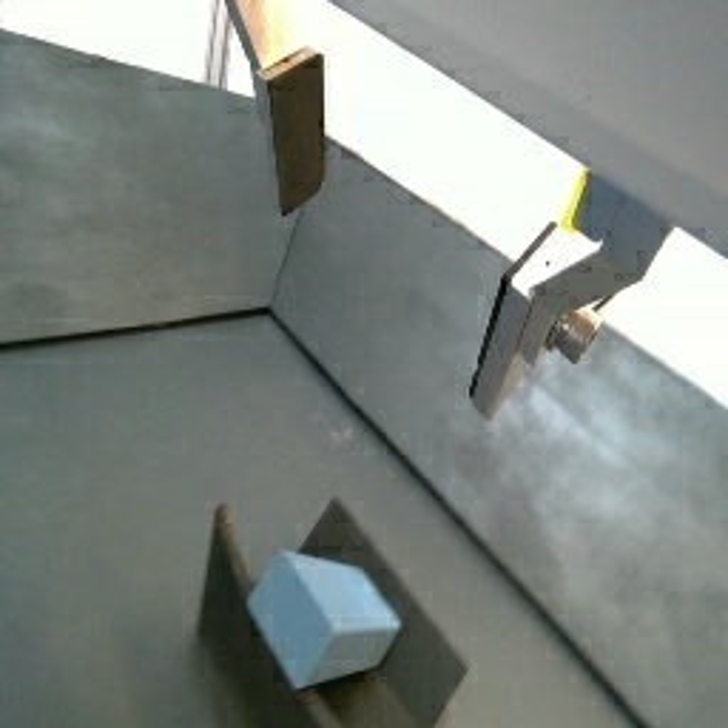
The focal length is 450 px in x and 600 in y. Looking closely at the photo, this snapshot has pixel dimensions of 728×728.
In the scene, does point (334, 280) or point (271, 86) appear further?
point (334, 280)

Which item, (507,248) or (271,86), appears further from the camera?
(507,248)

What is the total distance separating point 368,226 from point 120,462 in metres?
0.346

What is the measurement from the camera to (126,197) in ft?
1.444

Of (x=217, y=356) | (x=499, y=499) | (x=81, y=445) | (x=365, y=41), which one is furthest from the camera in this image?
(x=365, y=41)

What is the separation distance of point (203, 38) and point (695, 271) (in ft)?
3.024

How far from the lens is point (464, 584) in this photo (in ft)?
1.174

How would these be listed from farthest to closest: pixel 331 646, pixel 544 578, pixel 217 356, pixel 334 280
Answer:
1. pixel 334 280
2. pixel 217 356
3. pixel 544 578
4. pixel 331 646

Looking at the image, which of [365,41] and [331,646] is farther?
[365,41]

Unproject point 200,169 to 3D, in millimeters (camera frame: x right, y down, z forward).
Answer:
(-174, -167, 499)

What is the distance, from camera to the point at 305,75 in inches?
4.96

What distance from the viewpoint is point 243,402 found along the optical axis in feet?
1.396

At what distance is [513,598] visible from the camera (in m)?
0.364

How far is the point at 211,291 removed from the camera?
0.497 m

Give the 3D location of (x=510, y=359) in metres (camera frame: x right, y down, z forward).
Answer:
(0.041, -0.001, 0.116)

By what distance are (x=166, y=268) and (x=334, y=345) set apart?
187 millimetres

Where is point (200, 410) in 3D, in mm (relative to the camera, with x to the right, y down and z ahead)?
(-138, 29, 397)

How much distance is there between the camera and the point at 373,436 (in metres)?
0.456

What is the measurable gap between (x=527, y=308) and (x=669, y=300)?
1.485ft

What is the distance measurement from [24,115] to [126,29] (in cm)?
56.4

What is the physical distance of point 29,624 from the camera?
23.7 centimetres

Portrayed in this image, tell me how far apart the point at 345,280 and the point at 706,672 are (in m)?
0.416

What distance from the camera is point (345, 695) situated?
258 millimetres
